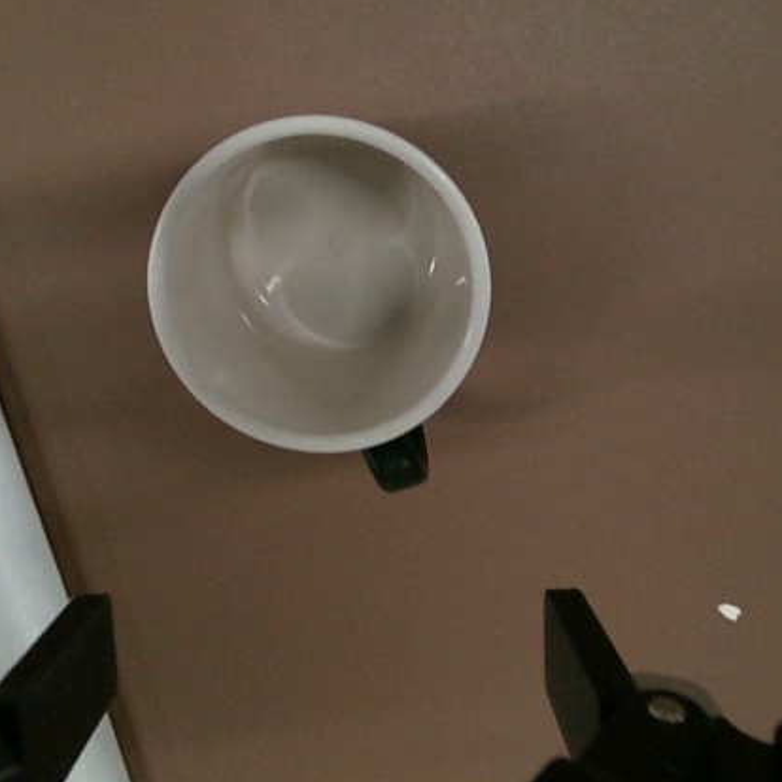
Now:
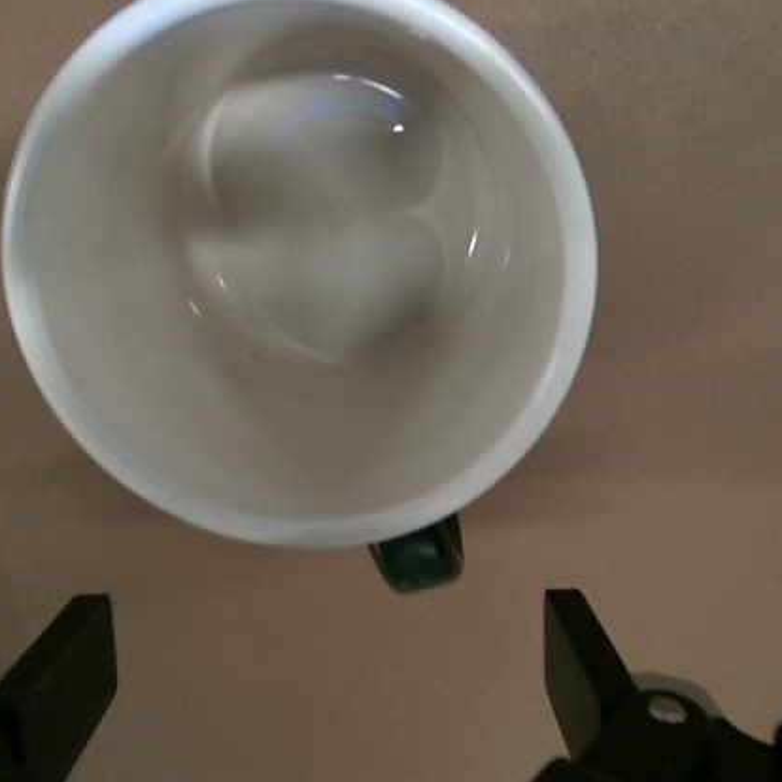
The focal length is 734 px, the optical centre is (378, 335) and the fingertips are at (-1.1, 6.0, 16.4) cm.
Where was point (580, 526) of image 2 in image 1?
[518, 457]
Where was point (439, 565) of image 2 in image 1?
[412, 472]
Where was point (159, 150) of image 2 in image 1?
[222, 208]
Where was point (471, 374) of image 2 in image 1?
[430, 349]
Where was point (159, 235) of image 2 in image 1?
[222, 266]
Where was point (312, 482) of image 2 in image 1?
[329, 418]
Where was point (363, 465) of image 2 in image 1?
[361, 407]
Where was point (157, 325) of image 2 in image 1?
[225, 326]
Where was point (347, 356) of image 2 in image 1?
[349, 342]
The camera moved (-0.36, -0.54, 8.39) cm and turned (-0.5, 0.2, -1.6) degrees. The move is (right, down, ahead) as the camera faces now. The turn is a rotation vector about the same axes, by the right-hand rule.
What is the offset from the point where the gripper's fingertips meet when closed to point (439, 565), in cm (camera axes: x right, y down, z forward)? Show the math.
In image 1: (412, 472)
Lens distortion: small
With the camera's turn undone = (412, 472) rotated by (0.5, -0.2, 1.6) degrees = (406, 466)
Parallax in y = 466 - 565 = -99 px
Pixels from centre = 466 - 335 = 131 px
Depth = (focal length · move down - pixels from centre · move ahead) / parallax = (734 · (-0.54) - 131 · 8.39) / (-99) = (-396.36 - 1099.09) / (-99) = -1495.45 / (-99) = 15.1 cm
Right of the camera = (x - centre x) · depth / focal length = (439 - 378) · 15.1 / 734 = 1.3 cm
Down from the camera = (y - centre y) · depth / focal length = (565 - 335) · 15.1 / 734 = 4.7 cm
Offset = (right, down, depth) - fingertips = (1.3, 4.7, 15.1) - (-1.1, 6.0, 16.4) = (2.4, -1.3, -1.3) cm
Between the fingers? maybe
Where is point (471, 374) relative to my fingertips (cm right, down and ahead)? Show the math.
In image 1: (430, 349)
Lens distortion: small
With the camera's turn undone = (430, 349) rotated by (0.5, -0.2, 1.6) degrees = (427, 344)
Parallax in x = 427 - 471 = -44 px
Pixels from centre = 427 - 378 = 49 px
Depth = (focal length · move right - pixels from centre · move ahead) / parallax = (734 · (-0.36) - 49 · 8.39) / (-44) = (-264.24 - 411.11) / (-44) = -675.35 / (-44) = 15.3 cm
Right of the camera = (x - centre x) · depth / focal length = (471 - 378) · 15.3 / 734 = 1.9 cm
Down from the camera = (y - centre y) · depth / focal length = (374 - 335) · 15.3 / 734 = 0.8 cm
Offset = (right, down, depth) - fingertips = (1.9, 0.8, 15.3) - (-1.1, 6.0, 16.4) = (3.0, -5.2, -1.1) cm
Between the fingers? no
